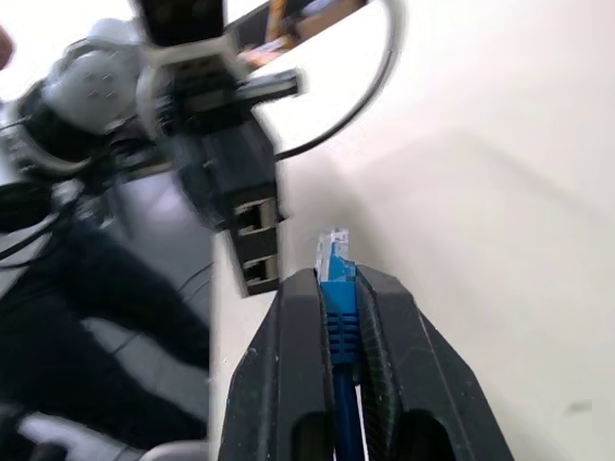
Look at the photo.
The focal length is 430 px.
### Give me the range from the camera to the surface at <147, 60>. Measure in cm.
18.9 cm

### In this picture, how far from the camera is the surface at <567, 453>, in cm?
15.0 cm

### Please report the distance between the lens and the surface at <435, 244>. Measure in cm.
25.2 cm

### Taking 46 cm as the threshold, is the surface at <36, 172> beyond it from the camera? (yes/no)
No

